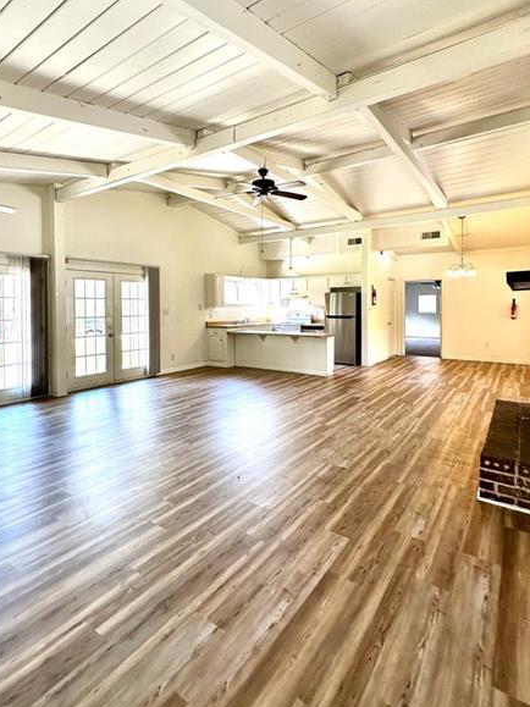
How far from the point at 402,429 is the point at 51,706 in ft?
12.7

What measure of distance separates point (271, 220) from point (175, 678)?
7638 mm

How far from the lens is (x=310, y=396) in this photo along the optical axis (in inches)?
241

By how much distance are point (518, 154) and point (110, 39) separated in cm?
523

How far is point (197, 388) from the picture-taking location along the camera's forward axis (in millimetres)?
6672

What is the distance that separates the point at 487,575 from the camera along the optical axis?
2.26 m

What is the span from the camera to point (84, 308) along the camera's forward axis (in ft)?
21.1

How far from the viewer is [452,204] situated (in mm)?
6916

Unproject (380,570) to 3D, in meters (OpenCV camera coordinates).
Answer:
(0.61, 1.14, 2.27)

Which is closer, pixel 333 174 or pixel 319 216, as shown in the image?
pixel 333 174

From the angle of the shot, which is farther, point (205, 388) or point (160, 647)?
point (205, 388)

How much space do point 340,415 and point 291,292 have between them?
5.71 meters

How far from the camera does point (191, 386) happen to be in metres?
6.85

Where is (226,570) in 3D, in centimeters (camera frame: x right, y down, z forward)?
(-22, 115, 225)

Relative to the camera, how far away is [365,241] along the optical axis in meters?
8.51

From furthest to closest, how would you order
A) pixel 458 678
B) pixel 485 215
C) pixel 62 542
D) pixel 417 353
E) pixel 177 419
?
pixel 417 353 → pixel 485 215 → pixel 177 419 → pixel 62 542 → pixel 458 678

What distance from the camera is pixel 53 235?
5624 mm

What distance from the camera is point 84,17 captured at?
1974 millimetres

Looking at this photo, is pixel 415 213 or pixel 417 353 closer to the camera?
pixel 415 213

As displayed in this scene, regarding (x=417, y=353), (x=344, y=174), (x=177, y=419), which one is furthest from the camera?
(x=417, y=353)

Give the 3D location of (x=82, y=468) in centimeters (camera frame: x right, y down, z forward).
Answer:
(-162, 98, 350)

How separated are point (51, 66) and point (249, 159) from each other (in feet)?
8.88

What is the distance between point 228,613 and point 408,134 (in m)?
4.95
